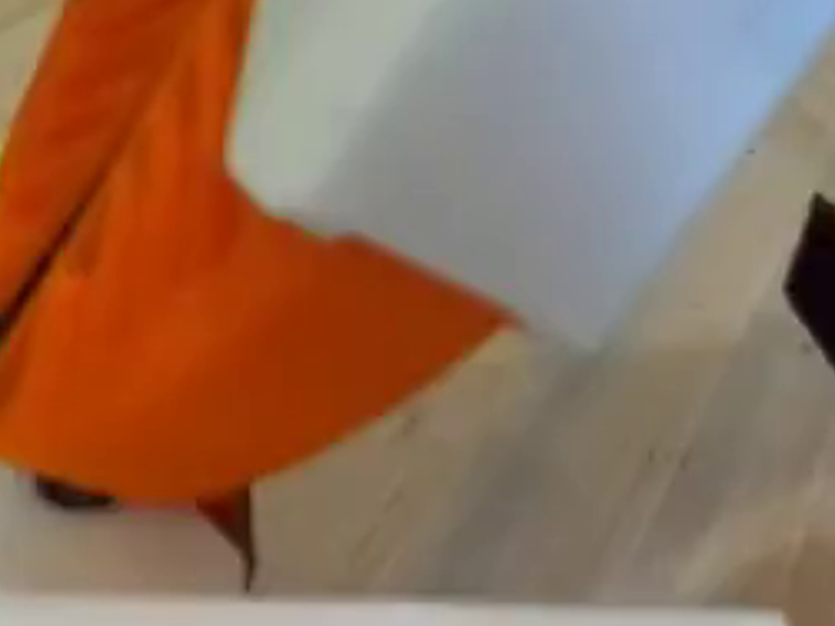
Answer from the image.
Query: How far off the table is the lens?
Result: Approx. 26.4 centimetres.
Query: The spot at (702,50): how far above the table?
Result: Approx. 22.6 centimetres.
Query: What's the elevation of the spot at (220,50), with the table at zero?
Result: Approx. 20.7 centimetres.
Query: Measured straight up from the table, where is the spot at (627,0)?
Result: Approx. 22.9 centimetres.
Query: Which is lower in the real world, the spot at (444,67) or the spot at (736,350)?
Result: The spot at (736,350).
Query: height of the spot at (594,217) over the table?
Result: Approx. 21.4 centimetres.
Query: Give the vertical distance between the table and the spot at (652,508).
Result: Approx. 0.0 centimetres.
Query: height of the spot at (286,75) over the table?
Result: Approx. 21.8 centimetres.
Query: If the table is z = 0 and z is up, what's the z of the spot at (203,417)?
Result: Approx. 18.7 centimetres.
